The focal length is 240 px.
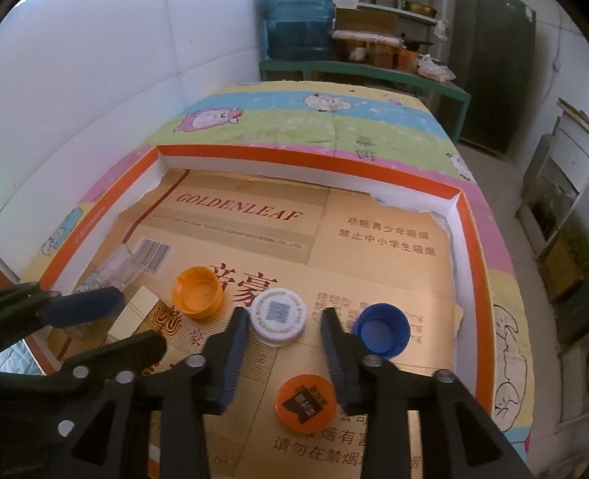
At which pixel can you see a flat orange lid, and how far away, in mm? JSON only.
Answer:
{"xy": [305, 403], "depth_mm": 90}

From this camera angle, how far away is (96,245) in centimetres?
16.4

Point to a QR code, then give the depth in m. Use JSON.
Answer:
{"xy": [277, 314], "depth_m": 0.118}

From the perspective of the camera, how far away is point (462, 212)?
0.156 metres

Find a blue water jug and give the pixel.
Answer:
(297, 19)

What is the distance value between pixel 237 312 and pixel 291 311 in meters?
0.027

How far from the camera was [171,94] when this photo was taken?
1.215ft

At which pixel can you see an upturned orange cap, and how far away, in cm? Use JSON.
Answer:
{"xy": [197, 286], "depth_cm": 13.6}

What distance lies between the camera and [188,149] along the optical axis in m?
0.214

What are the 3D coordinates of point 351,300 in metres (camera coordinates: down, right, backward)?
(0.035, 0.033, -0.135)

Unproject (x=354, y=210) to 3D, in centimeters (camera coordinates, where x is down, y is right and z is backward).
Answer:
(-2.2, 4.7, -18.6)

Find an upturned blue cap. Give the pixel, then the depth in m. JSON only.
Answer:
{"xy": [380, 328], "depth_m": 0.121}

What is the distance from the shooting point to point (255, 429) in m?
0.092

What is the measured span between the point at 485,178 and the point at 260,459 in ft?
5.783

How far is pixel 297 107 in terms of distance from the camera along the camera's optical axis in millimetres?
360

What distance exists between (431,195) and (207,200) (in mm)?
188

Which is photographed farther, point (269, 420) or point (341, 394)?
point (269, 420)

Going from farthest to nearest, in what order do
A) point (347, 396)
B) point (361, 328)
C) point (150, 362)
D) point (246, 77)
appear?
point (246, 77) > point (361, 328) > point (150, 362) > point (347, 396)

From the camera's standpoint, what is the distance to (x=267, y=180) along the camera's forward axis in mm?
212

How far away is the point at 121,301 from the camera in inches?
4.87

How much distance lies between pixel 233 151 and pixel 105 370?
7.59 inches

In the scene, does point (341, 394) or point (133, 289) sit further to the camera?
point (133, 289)

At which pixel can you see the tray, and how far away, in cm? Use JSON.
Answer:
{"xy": [291, 154], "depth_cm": 19.3}
